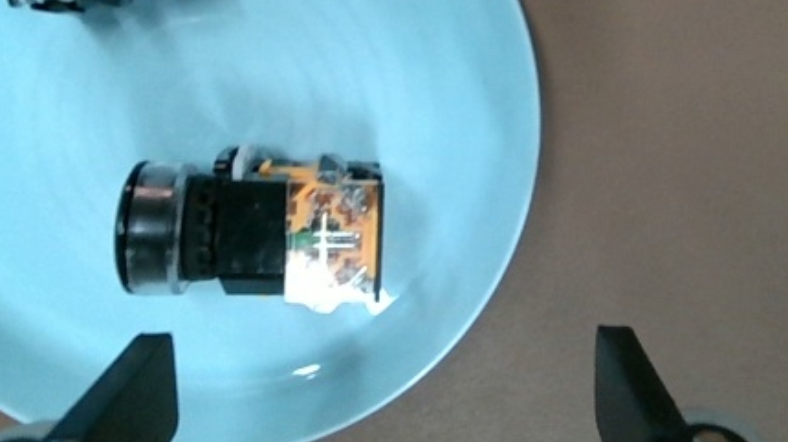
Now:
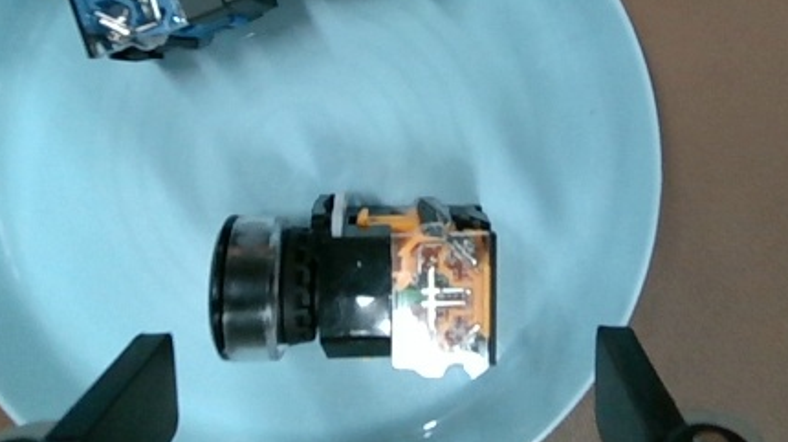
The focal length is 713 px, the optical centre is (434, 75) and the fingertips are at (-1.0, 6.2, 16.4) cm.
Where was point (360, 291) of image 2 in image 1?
[256, 231]
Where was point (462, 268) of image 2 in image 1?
[352, 214]
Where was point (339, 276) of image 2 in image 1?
[238, 216]
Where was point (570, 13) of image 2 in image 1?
out of view
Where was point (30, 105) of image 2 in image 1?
out of view
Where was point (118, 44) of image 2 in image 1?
out of view
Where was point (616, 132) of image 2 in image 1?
[503, 100]
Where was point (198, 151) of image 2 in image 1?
[115, 102]
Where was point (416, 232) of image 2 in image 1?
[312, 179]
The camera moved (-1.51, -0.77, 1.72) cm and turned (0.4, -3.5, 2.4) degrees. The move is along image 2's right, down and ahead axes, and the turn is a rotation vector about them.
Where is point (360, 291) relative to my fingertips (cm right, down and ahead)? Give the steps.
Same point in image 1: (256, 231)
Lens distortion: small
Corrected for the turn = (256, 231) rotated by (-0.4, 3.5, -2.4) degrees = (308, 241)
Shift in x = 308 - 360 = -52 px
Pixels from centre = 308 - 434 = -126 px
Depth = (focal length × move right - pixels from centre × move ahead) / shift = (713 × (-1.51) - (-126) × 1.72) / (-52) = (-1076.63 - (-216.72)) / (-52) = -859.91 / (-52) = 16.5 cm
Right of the camera = (x - centre x) × depth / focal length = (360 - 434) × 16.5 / 713 = -1.7 cm
Down from the camera = (y - centre y) × depth / focal length = (291 - 75) × 16.5 / 713 = 5.0 cm
Offset = (right, down, depth) - fingertips = (-1.7, 5.0, 16.5) - (-1.0, 6.2, 16.4) = (-0.7, -1.2, 0.1) cm
Between the fingers? maybe
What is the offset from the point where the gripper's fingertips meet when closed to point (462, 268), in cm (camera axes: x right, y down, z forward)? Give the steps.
Same point in image 1: (352, 214)
Lens distortion: small
Corrected for the turn = (352, 214) rotated by (-0.4, 3.5, -2.4) degrees = (402, 221)
Shift in x = 402 - 462 = -60 px
Pixels from centre = 402 - 434 = -32 px
Depth = (focal length × move right - pixels from centre × move ahead) / shift = (713 × (-1.51) - (-32) × 1.72) / (-60) = (-1076.63 - (-55.04)) / (-60) = -1021.59 / (-60) = 17.0 cm
Right of the camera = (x - centre x) × depth / focal length = (462 - 434) × 17.0 / 713 = 0.7 cm
Down from the camera = (y - centre y) × depth / focal length = (268 - 75) × 17.0 / 713 = 4.6 cm
Offset = (right, down, depth) - fingertips = (0.7, 4.6, 17.0) - (-1.0, 6.2, 16.4) = (1.7, -1.6, 0.6) cm
Between the fingers? maybe
